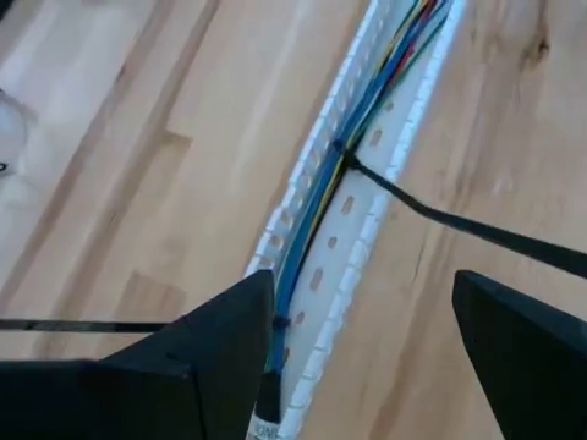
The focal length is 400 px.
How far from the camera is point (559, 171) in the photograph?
0.779 ft

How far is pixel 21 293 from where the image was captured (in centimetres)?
29.2

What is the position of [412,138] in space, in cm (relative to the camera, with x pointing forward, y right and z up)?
(26.3, 8.1, 5.5)

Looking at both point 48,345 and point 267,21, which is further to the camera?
point 267,21

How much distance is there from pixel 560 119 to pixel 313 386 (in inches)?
9.13

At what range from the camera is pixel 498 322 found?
8.2cm

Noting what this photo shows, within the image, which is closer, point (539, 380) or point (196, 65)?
point (539, 380)

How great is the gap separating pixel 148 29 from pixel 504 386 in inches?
14.49

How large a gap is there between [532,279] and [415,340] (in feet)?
0.257

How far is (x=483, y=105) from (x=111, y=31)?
311 mm

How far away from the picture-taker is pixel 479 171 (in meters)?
0.249

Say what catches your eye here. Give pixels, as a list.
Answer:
- cables (335, 183)
- black ziptie (513, 245)

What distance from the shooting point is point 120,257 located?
28.6 cm

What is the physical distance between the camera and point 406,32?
28.2cm

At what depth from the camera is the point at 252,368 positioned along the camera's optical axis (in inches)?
3.54

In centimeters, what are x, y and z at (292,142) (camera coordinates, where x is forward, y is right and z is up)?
(28.4, 0.0, 5.5)

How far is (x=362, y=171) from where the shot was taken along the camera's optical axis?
25.9cm

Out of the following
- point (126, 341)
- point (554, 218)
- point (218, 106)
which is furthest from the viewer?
point (218, 106)
